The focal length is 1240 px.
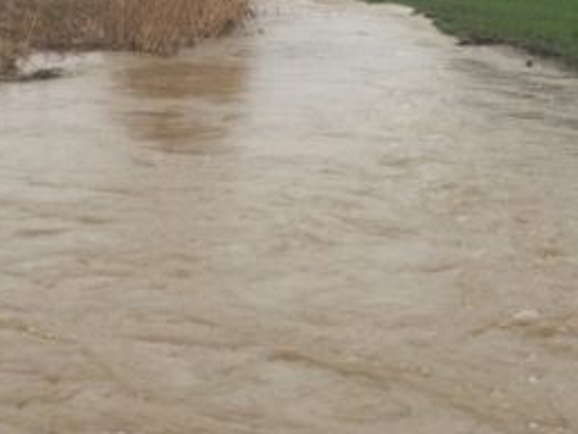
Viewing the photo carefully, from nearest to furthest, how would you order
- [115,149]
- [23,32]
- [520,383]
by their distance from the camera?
[520,383]
[115,149]
[23,32]

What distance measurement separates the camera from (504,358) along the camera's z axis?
5.01 meters

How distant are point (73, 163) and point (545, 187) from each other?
10.7 ft

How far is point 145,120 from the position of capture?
1063cm

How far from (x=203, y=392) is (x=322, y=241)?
2.20m

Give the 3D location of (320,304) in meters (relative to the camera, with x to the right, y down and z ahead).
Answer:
(0.14, 0.40, 5.62)

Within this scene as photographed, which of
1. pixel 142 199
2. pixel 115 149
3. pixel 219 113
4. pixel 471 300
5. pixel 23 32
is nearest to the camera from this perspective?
pixel 471 300

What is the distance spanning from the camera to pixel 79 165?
8654 millimetres

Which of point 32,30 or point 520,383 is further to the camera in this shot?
point 32,30

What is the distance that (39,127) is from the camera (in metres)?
10.2

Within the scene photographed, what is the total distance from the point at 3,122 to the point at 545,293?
5995 millimetres

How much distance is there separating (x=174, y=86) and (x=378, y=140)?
12.0ft

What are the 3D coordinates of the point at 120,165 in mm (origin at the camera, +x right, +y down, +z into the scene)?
(-1181, -362, 8681)

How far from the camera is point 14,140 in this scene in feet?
31.4

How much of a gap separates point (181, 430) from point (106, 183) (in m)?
4.02

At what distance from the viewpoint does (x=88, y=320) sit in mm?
5383

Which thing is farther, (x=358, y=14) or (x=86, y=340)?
(x=358, y=14)

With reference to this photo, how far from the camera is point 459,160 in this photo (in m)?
8.84

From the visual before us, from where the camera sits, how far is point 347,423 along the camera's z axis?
4.36m

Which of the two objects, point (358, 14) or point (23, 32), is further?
point (358, 14)

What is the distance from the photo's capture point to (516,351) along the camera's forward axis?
5.08m

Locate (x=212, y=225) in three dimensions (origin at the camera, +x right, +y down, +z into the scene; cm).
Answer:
(-43, 5, 704)

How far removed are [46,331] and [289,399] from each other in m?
1.24
